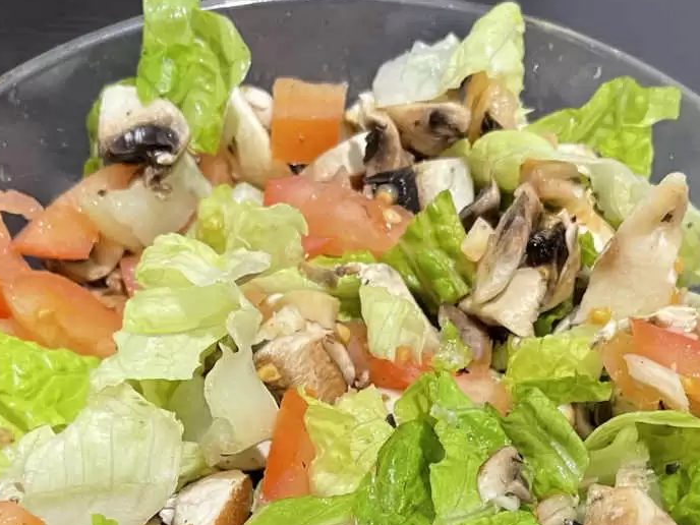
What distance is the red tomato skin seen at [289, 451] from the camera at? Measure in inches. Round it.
Depth: 11 in.
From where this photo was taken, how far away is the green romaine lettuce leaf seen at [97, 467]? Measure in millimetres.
The camera is 280 mm from the green romaine lettuce leaf seen at [97, 467].
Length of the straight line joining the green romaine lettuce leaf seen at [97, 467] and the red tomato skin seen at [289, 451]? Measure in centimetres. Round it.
They're about 4 cm apart.
